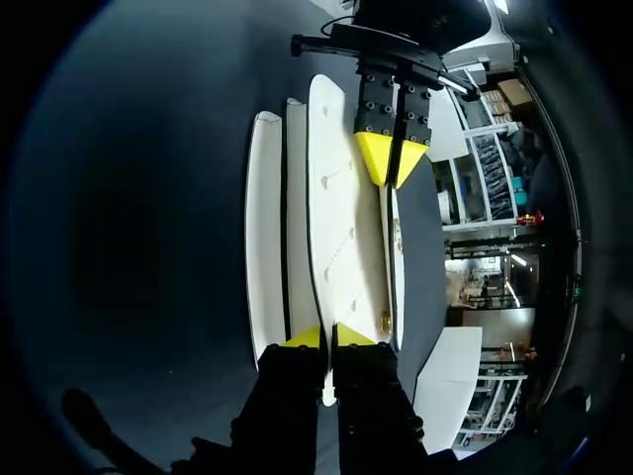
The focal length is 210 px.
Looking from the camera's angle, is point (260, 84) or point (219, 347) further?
point (260, 84)

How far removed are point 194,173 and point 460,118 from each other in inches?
128.15

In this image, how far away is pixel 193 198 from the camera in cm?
10.4

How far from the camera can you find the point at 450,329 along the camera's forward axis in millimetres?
577

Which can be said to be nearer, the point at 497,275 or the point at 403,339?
the point at 403,339

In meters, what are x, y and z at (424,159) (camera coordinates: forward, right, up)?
(0.551, 0.295, 0.262)

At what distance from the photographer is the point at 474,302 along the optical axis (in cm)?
305.7

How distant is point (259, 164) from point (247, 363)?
14.0 cm

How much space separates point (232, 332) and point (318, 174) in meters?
0.108

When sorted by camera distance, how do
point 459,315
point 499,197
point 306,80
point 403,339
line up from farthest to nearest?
point 459,315 > point 499,197 > point 403,339 > point 306,80

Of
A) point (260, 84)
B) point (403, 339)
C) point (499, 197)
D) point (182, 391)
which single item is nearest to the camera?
point (182, 391)

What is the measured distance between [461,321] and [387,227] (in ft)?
13.505

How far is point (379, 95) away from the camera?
116mm

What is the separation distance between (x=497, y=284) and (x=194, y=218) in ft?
13.636

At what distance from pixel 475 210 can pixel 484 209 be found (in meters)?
0.124

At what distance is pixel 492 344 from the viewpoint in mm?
2590

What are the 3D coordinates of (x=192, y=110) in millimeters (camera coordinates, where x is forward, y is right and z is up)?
(98, -92, 93)

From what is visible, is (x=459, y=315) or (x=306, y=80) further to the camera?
(x=459, y=315)

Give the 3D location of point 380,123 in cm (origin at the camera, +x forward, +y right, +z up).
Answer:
(12.1, 3.5, 8.3)

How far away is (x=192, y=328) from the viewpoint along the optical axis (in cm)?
9.6

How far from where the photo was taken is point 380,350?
0.262ft

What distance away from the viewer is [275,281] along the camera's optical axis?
0.140 meters

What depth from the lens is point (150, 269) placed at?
0.082 m
